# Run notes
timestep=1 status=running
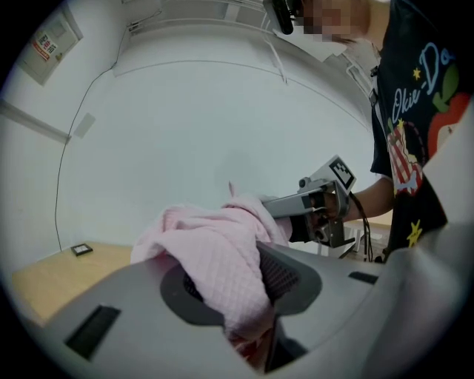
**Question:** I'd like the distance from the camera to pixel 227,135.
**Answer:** ~62.1 centimeters.

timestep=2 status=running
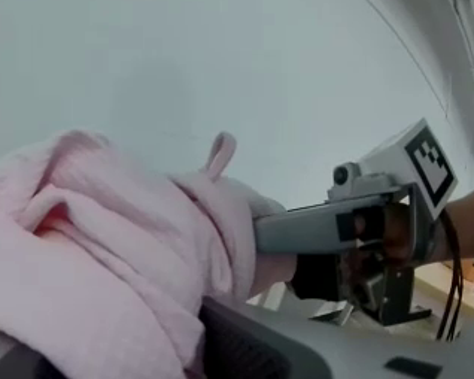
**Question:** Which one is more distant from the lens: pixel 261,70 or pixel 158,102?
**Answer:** Pixel 261,70.

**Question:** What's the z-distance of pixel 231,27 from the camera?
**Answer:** ~70.0 centimeters.

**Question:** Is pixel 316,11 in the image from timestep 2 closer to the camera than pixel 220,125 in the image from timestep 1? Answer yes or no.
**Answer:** No.

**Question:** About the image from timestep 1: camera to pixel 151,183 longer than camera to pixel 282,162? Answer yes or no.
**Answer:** No.

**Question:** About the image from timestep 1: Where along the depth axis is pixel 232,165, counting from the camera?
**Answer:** ~62.9 centimeters.

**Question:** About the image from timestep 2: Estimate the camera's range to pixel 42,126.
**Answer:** ~46.0 centimeters.

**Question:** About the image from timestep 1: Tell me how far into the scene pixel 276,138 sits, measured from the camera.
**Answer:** ~70.2 centimeters.

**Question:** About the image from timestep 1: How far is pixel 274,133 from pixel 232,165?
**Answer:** ~38.4 centimeters.

